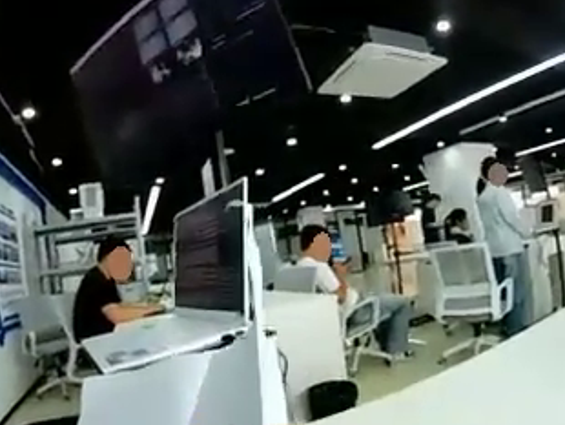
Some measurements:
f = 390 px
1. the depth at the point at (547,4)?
2.40 m from the camera.
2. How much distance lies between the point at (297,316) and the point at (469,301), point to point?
Somewhere around 1.33 m.
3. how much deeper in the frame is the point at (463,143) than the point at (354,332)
Roughly 3.13 m.
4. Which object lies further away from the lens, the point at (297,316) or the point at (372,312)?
It's the point at (372,312).
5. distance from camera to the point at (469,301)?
About 2.38 m from the camera.
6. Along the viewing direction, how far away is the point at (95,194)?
4.10 m.
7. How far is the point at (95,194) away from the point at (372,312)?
3.29 m or so.
